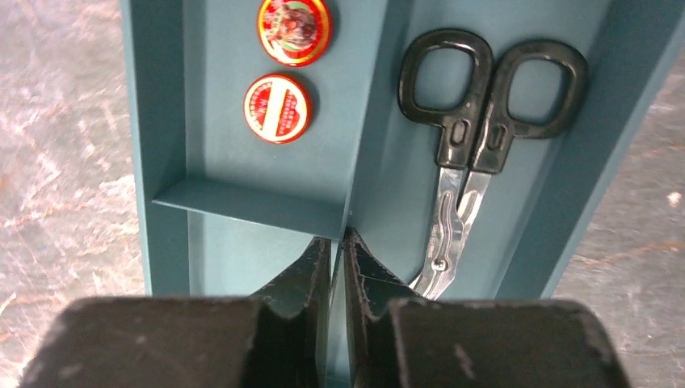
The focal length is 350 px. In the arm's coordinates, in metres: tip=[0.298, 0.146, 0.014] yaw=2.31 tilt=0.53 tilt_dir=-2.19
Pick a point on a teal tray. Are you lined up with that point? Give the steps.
Teal tray: at (241, 196)
Going straight down, the gripper lands at: (338, 229)
Error right in the picture ≈ -0.040 m
Error up in the picture ≈ 0.017 m
Picture right, in the arm's axes = (cos(yaw), sin(yaw)) = (cos(2.31), sin(2.31)) = (-0.674, 0.739)
Picture up, in the arm's axes = (-sin(yaw), cos(yaw)) = (-0.739, -0.674)
Move = error right * picture right + error up * picture up = -0.040 * (-0.674, 0.739) + 0.017 * (-0.739, -0.674) = (0.014, -0.041) m
Goal = tip + move = (0.298, 0.146) + (0.014, -0.041) = (0.312, 0.105) m
Length of the move = sqrt(0.014^2 + (-0.041)^2) = 0.043 m
Lined up (within 0.02 m)? 0.043 >= 0.02, so no
